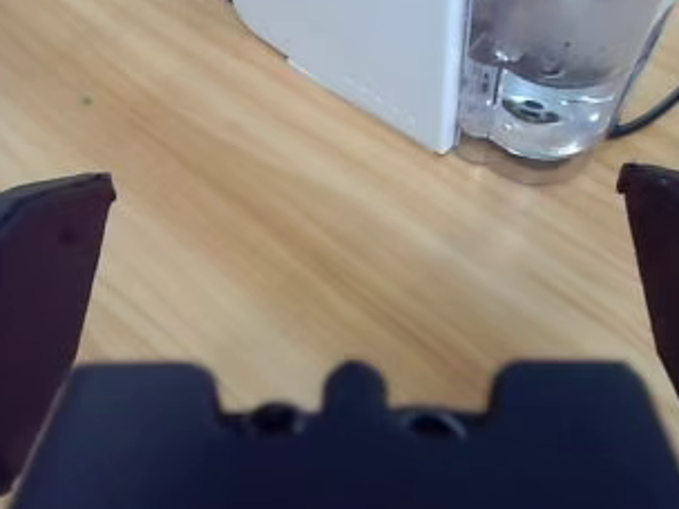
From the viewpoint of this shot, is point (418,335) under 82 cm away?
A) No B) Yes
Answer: B)
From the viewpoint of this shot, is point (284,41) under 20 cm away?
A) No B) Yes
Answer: A)
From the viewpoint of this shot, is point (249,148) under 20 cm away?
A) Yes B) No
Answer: B)
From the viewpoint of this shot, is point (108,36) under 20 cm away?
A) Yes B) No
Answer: B)
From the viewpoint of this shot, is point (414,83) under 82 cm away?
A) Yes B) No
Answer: A)
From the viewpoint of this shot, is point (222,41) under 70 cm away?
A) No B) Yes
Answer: B)
